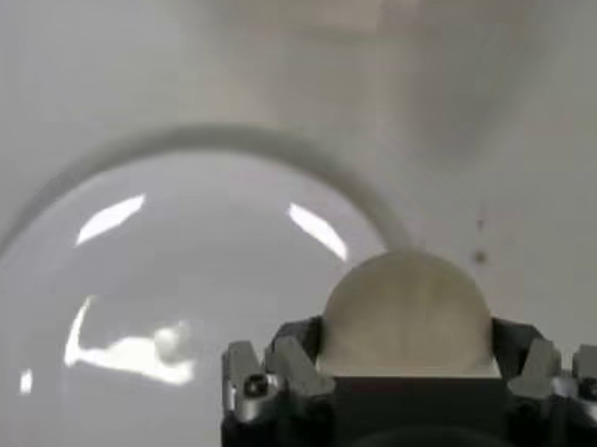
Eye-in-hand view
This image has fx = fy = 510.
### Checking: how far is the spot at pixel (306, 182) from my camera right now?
Approximately 0.377 metres.

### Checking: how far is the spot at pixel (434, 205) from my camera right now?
Approximately 0.395 metres.

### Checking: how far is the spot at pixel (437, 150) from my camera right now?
Approximately 0.394 metres.

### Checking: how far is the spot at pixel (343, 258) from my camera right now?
Approximately 0.387 metres.

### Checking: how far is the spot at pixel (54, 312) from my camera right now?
Approximately 0.379 metres.

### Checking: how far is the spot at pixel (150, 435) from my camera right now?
Approximately 0.387 metres.

